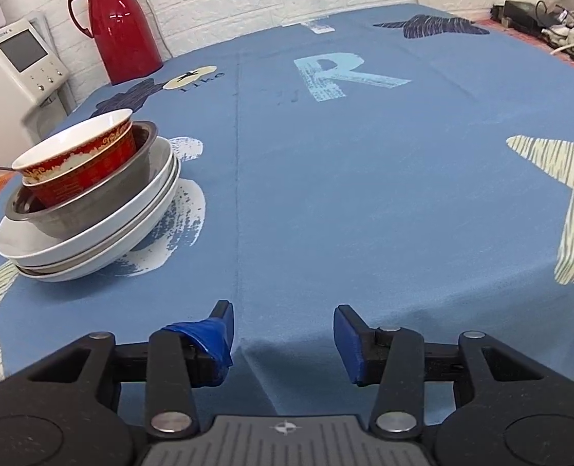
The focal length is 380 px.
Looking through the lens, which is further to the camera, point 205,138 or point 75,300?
point 205,138

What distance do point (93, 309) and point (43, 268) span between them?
0.05m

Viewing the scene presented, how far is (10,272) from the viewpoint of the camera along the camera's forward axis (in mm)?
312

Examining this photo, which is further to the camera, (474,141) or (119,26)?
(119,26)

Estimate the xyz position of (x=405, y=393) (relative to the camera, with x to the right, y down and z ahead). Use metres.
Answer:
(0.023, 0.031, 0.067)

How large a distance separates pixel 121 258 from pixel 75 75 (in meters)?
0.86

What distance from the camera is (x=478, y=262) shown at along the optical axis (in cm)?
20.4

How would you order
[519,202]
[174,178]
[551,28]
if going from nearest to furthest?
[519,202]
[174,178]
[551,28]

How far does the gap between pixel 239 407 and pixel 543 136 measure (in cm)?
32.6

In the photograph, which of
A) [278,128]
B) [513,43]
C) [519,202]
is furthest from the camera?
[513,43]

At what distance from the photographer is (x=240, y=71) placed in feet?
1.95

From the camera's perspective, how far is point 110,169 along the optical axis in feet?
0.85

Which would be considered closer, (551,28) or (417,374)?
(417,374)

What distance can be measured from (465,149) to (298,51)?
42.8 centimetres

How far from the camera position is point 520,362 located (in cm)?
7.2

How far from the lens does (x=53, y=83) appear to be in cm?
76.4

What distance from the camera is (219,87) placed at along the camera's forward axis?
55.0 centimetres

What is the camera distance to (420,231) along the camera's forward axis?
234 mm

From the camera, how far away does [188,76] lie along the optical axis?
2.180ft

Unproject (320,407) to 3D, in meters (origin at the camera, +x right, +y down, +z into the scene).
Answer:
(0.021, 0.108, 0.219)

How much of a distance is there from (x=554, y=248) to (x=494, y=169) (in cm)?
9.1

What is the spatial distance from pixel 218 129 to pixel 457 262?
0.31m

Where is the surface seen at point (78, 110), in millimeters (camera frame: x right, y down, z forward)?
(-477, -276, 752)
